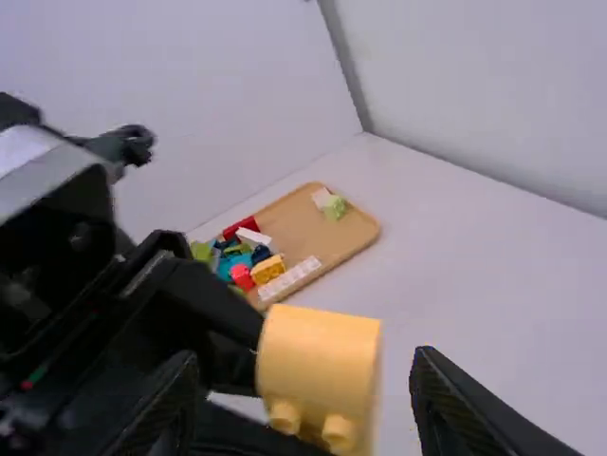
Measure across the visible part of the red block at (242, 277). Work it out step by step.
True size ≈ 4.1 cm
Opposite edges: (236, 265), (248, 290)
Size in the image = √((248 − 236)² + (290 − 265)²) = 28 px
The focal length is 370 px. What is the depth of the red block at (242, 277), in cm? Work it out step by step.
Distance from the camera = focal length × true size ÷ size in the image = 370 × 4.1 ÷ 28 = 54.2 cm
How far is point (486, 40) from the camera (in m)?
0.46
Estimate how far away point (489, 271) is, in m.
0.41
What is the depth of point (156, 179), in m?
0.76
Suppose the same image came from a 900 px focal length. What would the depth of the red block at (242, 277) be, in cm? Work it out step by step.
Distance from the camera = focal length × true size ÷ size in the image = 900 × 4.1 ÷ 28 = 131.8 cm
